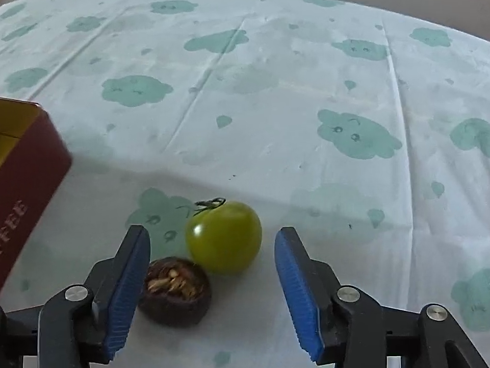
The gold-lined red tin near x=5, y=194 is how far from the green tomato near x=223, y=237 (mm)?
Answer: Approximately 125 mm.
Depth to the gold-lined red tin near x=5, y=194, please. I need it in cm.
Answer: Approximately 15.2 cm.
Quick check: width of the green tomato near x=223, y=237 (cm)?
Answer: Approximately 3.6 cm.
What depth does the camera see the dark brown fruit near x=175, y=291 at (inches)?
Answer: Approximately 5.1 in.
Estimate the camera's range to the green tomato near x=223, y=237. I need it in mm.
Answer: Approximately 136 mm.
